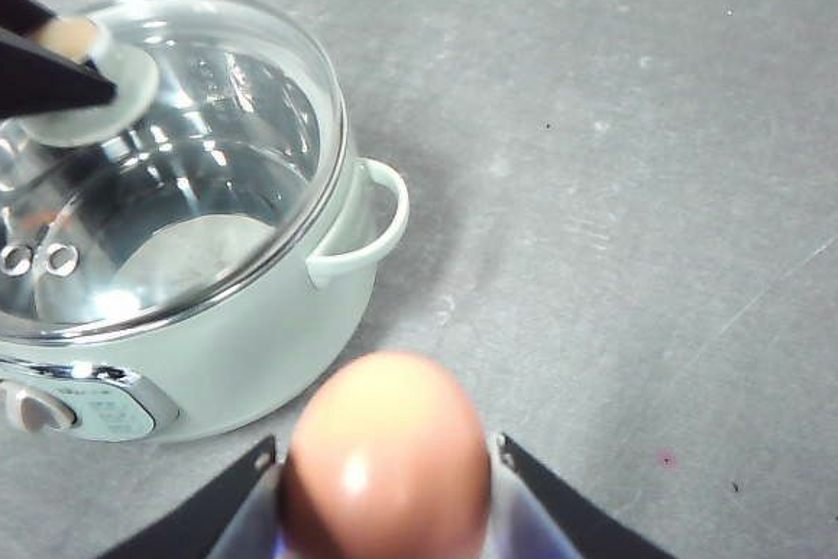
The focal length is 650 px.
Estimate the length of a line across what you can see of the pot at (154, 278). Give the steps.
Physical span ≈ 17.9 cm
Edge pixels: (76, 114), (288, 400)
Span in pixels = √((288 - 76)² + (400 - 114)²) = 356 px
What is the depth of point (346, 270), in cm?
31.8
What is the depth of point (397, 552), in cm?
10.5
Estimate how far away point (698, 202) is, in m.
0.46
